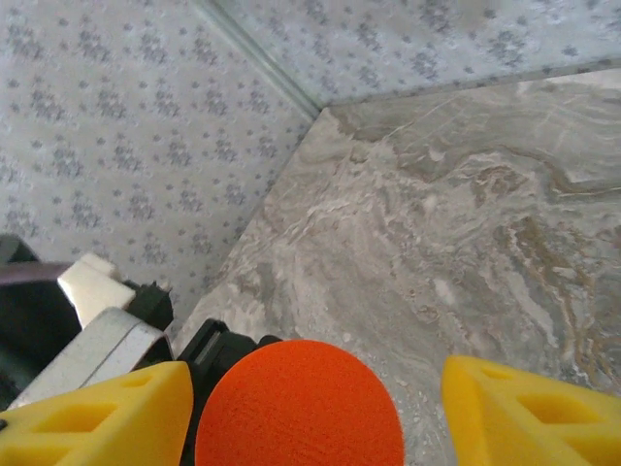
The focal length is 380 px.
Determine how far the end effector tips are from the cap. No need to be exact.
1 cm.
